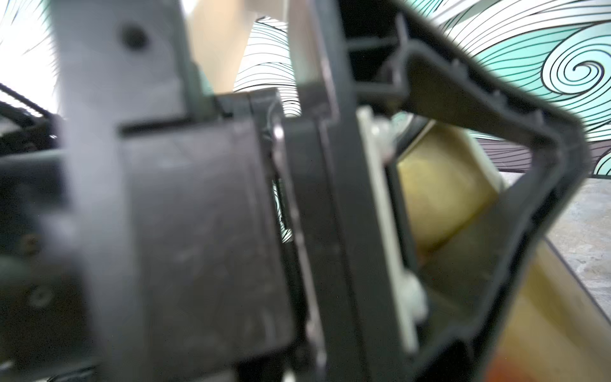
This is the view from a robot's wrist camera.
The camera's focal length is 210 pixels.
- does pixel 526,62 exceed 10 inches in distance from the camera
Write 1 for yes and 0 for no.
- 1
- depth of pixel 551,87
- 17.2 inches
- Give the depth of pixel 529,22 relative to the camera.
- 16.3 inches
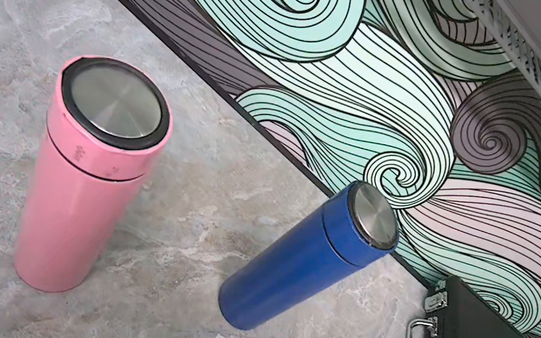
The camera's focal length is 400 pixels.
- does pixel 210,27 exceed 60 inches in distance from the camera
Write 1 for yes and 0 for no.
- 0
- depth of pixel 289,106
- 26.3 inches
- Give the depth of pixel 190,207 relative to the camera.
- 19.9 inches
